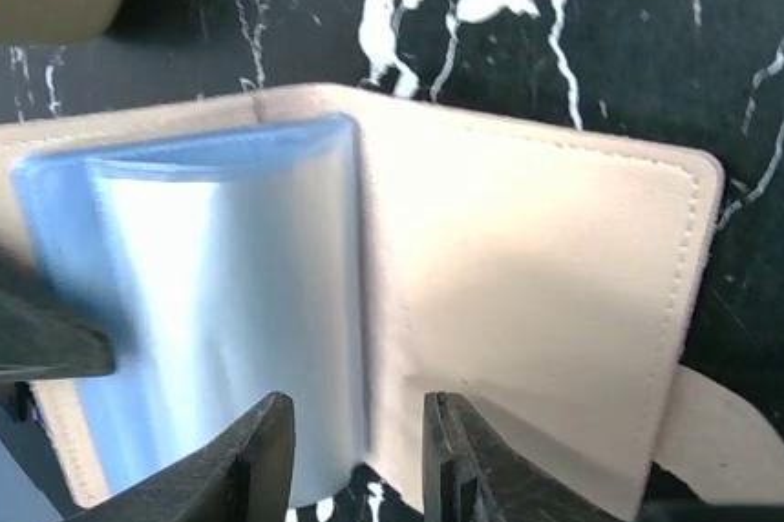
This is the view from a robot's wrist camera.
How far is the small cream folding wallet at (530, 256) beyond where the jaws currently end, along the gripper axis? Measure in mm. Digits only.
19
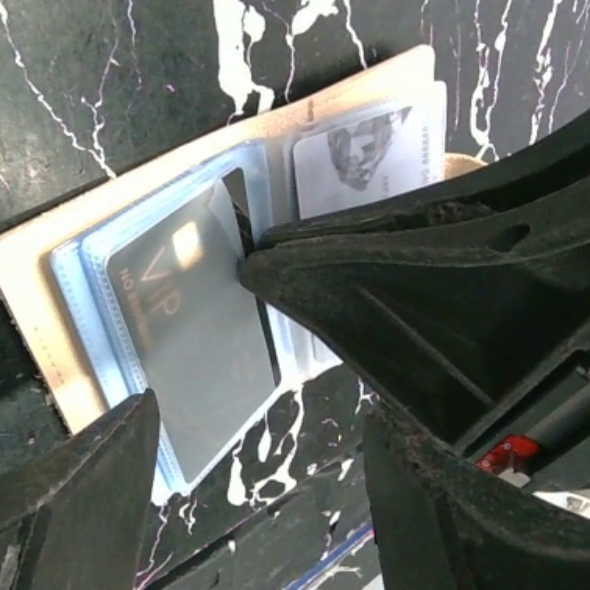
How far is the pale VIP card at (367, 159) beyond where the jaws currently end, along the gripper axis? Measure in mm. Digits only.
89
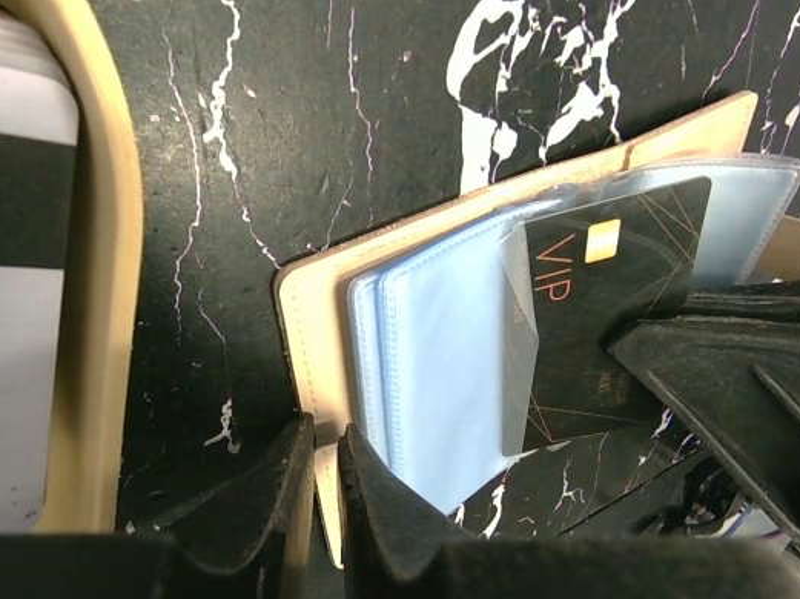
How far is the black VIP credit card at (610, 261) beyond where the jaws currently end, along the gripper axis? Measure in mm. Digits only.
39
